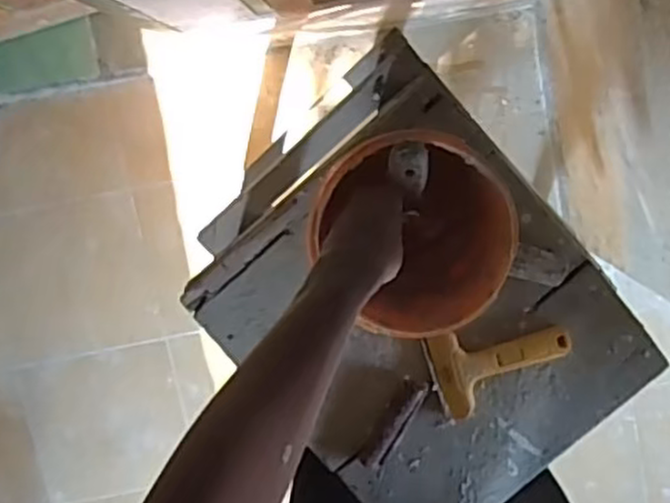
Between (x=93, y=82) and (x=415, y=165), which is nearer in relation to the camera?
(x=415, y=165)

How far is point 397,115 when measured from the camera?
702mm

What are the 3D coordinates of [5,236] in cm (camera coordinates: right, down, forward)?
(-81.8, -3.9, 191.2)

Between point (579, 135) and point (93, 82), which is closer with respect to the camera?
point (579, 135)

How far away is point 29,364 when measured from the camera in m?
1.94

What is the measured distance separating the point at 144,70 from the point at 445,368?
1.31 meters

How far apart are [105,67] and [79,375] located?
2.561ft

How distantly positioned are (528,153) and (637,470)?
0.93m

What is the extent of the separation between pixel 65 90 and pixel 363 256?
1501 millimetres

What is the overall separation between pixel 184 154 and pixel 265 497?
1543 mm

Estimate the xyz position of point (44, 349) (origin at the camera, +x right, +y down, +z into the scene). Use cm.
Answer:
(-73.5, 24.7, 194.9)

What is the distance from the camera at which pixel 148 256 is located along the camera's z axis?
6.285ft

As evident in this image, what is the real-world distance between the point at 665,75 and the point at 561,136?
64.5 centimetres

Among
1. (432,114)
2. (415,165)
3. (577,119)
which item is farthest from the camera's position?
(577,119)

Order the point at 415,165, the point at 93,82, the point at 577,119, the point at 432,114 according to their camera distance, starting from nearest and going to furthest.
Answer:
1. the point at 415,165
2. the point at 432,114
3. the point at 577,119
4. the point at 93,82

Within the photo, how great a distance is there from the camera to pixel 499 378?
768mm

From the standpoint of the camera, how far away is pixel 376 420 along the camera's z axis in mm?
768

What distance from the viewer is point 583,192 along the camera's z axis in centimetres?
160.3

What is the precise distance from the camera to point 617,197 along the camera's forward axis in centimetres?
138.7

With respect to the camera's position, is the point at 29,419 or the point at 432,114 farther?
the point at 29,419

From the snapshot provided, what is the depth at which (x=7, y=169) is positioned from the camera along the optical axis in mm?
1860

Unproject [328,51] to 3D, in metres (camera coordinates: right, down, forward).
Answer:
(-0.014, -0.487, 1.759)

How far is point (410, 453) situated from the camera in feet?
2.56
